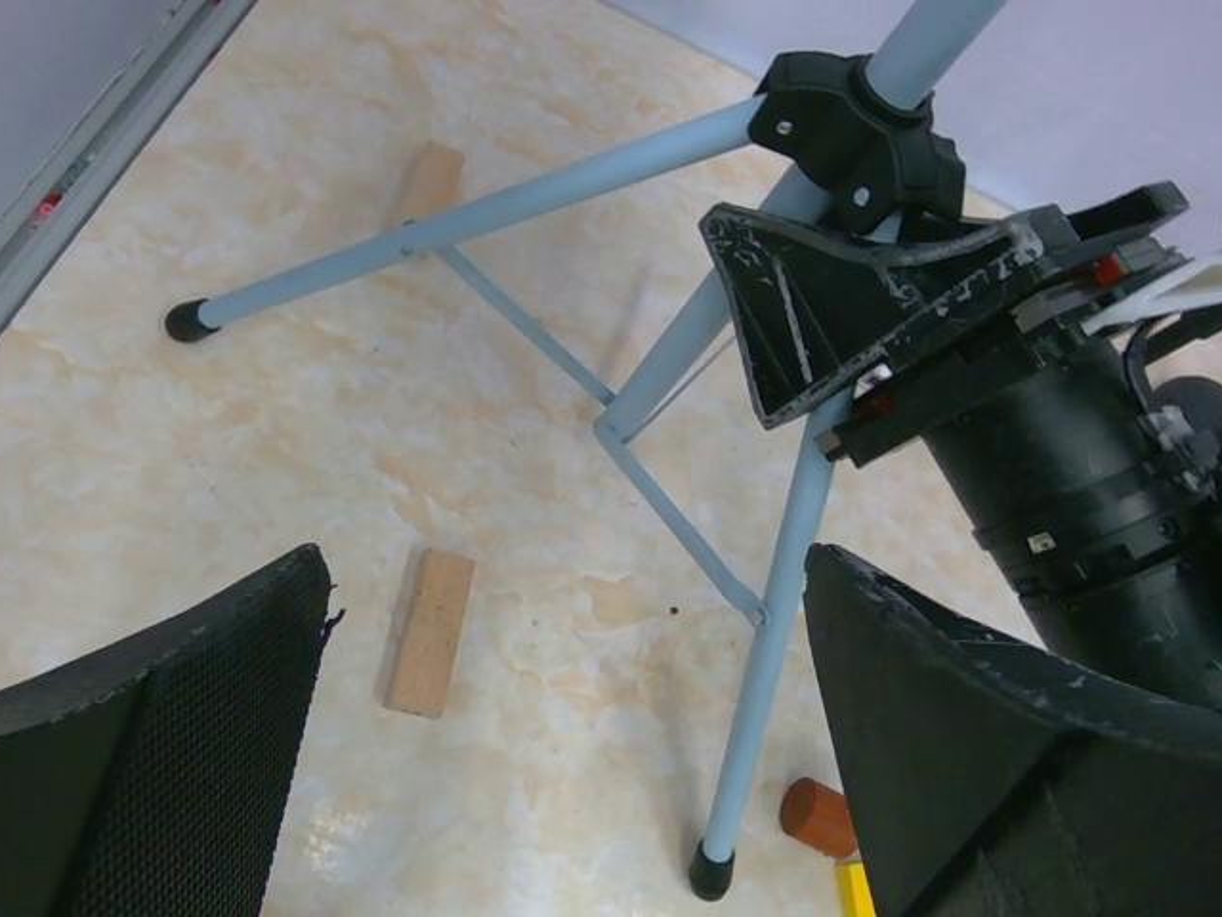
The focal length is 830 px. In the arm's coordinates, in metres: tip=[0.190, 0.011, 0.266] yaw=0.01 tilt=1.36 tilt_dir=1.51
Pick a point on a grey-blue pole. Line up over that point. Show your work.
Grey-blue pole: at (703, 138)
Going straight down, the gripper lands at: (383, 756)
Error right in the picture: about 0.055 m
Error up in the picture: about 0.160 m
Picture right, in the arm's axes = (cos(yaw), sin(yaw)) = (cos(0.01), sin(0.01)) = (1.000, 0.010)
Picture up, in the arm's axes = (-sin(yaw), cos(yaw)) = (-0.010, 1.000)
Move = error right * picture right + error up * picture up = 0.055 * (1.000, 0.010) + 0.160 * (-0.010, 1.000) = (0.053, 0.161) m
Target = tip + move = (0.190, 0.011) + (0.053, 0.161) = (0.243, 0.172) m
Length of the move = sqrt(0.053^2 + 0.161^2) = 0.169 m
Lined up to begin with (within 0.02 m)? 0.169 >= 0.02, so no
